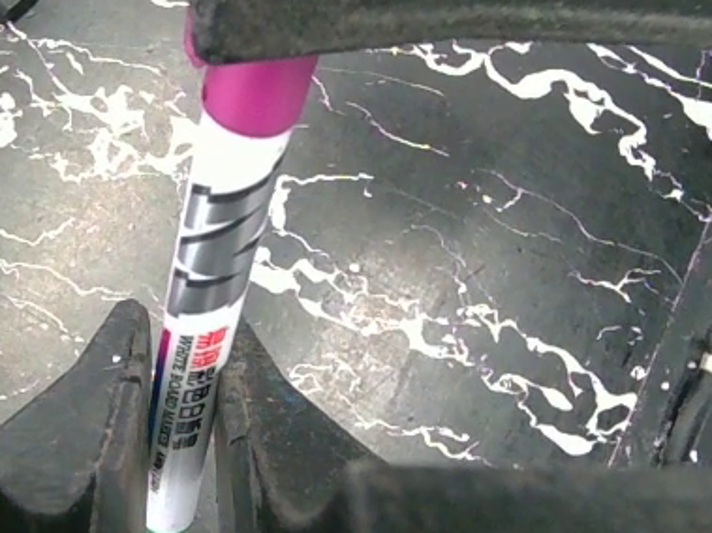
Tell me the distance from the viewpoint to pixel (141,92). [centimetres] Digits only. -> 35.7
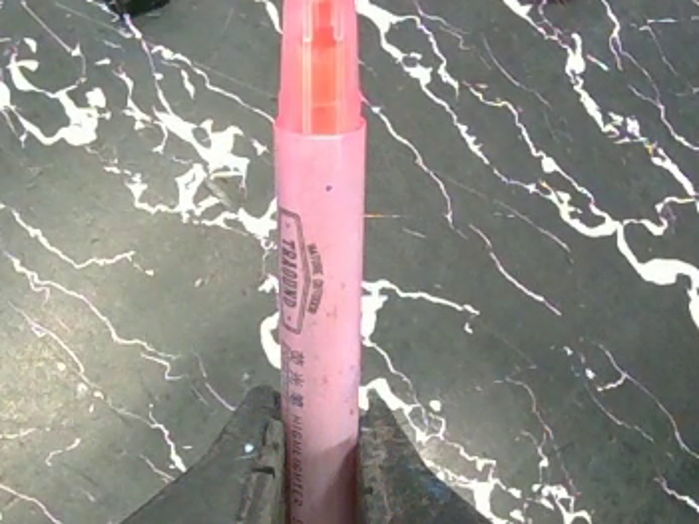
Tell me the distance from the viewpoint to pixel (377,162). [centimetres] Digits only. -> 35.7
